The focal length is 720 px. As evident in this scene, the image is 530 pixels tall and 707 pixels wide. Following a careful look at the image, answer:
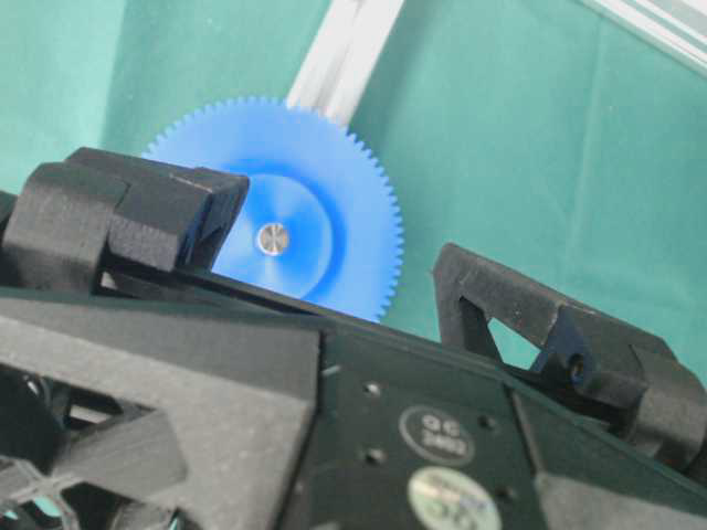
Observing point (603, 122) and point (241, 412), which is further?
point (603, 122)

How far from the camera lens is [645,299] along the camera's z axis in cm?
34.0

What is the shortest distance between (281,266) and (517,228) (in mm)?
112

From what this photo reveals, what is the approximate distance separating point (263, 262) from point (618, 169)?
171mm

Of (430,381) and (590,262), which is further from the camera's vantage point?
(590,262)

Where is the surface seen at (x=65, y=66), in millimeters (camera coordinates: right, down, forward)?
(-123, -90, 312)

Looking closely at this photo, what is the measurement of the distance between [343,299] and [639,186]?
0.15m

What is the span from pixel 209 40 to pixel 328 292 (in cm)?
12.3

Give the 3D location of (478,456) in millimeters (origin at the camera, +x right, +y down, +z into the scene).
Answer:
(15, 22, 86)

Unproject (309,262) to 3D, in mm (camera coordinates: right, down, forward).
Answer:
(-16, -5, 304)

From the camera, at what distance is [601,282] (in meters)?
0.34

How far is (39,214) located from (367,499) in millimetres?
72

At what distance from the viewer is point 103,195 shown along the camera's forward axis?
0.385 ft

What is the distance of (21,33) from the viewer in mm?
308

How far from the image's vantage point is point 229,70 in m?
0.32

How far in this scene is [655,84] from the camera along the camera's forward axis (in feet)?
1.11

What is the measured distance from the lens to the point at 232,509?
0.09 meters

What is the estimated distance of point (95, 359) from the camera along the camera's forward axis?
0.09 m

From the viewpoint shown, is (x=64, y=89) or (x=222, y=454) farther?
(x=64, y=89)

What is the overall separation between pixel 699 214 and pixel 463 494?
0.31 meters

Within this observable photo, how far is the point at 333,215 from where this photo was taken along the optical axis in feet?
1.00
